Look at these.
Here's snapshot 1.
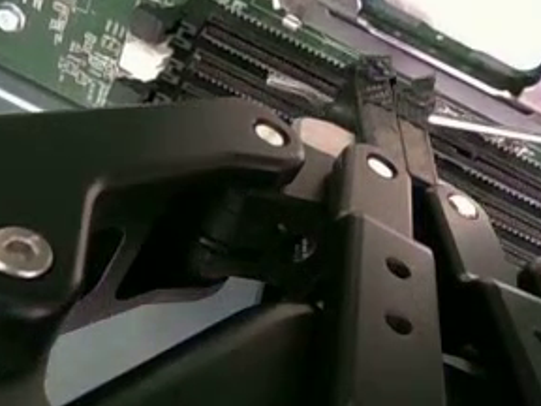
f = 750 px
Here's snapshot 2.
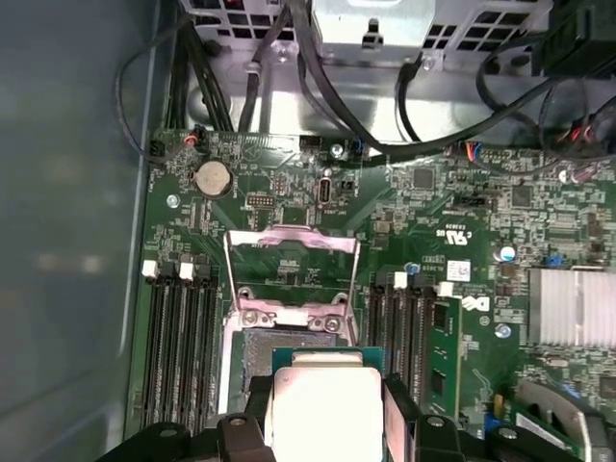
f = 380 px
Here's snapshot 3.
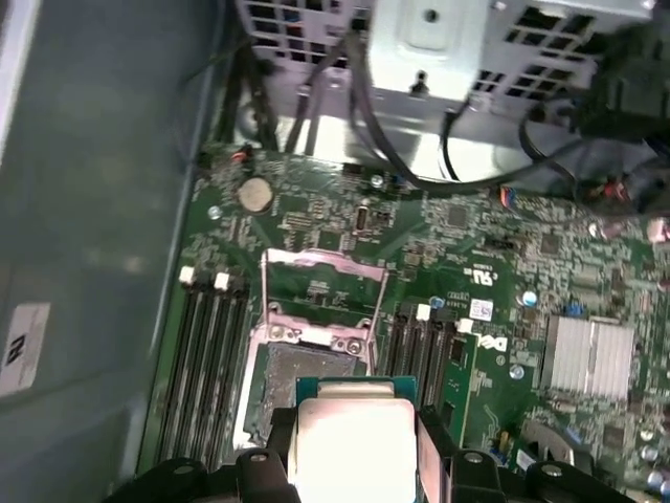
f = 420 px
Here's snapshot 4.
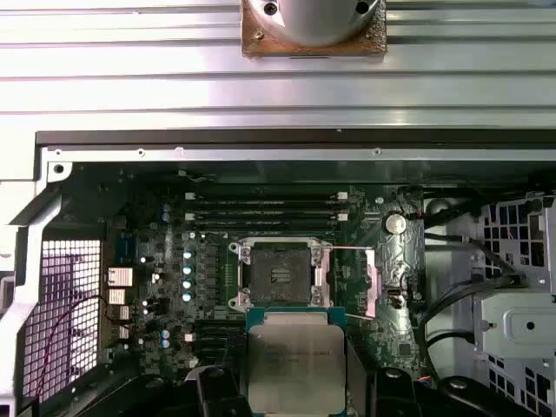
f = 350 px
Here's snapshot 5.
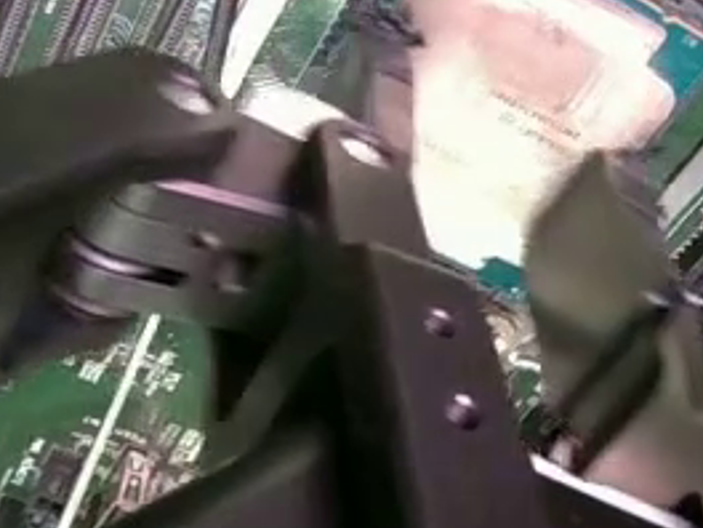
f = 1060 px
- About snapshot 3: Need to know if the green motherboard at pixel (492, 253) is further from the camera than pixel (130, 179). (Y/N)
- Y
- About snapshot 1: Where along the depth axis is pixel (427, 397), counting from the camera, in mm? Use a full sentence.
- Along the camera's viewing axis, pixel (427, 397) is 73 mm out.
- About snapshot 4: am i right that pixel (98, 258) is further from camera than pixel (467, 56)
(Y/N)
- N
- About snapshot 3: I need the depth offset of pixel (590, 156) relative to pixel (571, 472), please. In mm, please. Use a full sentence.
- Pixel (590, 156) is more remote from the camera than pixel (571, 472) by 160 mm.
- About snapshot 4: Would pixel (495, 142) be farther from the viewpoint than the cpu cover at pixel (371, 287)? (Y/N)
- N
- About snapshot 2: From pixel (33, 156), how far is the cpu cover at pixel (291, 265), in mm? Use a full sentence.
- A string stretched from pixel (33, 156) to the cpu cover at pixel (291, 265) would measure 132 mm.
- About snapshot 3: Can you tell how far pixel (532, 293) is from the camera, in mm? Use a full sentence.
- The range from the camera to pixel (532, 293) is 243 mm.
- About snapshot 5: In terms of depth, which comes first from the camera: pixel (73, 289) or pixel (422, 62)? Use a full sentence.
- Comparing how far pixel (73, 289) and pixel (422, 62) are from the camera, the nearer is pixel (73, 289).
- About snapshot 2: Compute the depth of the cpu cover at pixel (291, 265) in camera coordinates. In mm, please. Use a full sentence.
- The cpu cover at pixel (291, 265) sits 222 mm from the camera.
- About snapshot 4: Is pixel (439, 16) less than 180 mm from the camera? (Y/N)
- N
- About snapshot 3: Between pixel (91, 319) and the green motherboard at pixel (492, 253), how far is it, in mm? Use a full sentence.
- The segment joining the green motherboard at pixel (492, 253) and pixel (91, 319) has a length of 215 mm.
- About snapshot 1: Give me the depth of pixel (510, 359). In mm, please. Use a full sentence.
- Along the camera's viewing axis, pixel (510, 359) is 86 mm out.
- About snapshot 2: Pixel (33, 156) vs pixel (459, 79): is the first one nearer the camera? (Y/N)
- Y
